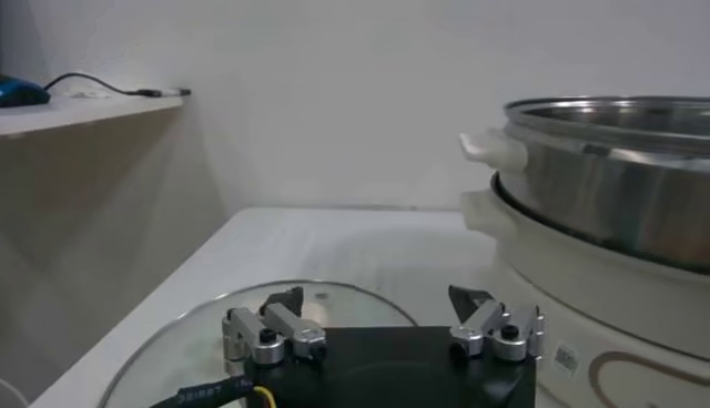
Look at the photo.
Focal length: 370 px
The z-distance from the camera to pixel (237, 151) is 68.8 centimetres.
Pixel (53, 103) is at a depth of 51.6 centimetres.
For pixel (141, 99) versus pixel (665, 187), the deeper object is pixel (141, 99).
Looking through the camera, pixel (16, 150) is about 73.0 centimetres away.
